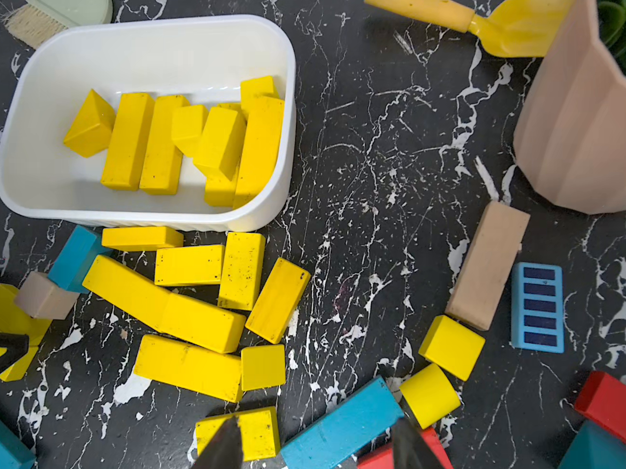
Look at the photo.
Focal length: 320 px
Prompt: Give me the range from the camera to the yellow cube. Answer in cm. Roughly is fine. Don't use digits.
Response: twenty-two centimetres

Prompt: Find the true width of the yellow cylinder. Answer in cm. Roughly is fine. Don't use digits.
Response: three centimetres

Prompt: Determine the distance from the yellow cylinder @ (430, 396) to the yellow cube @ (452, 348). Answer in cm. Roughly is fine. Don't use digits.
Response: three centimetres

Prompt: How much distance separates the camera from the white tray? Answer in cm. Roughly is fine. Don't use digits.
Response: twenty-eight centimetres

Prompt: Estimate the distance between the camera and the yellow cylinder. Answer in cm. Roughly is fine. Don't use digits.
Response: twenty-two centimetres

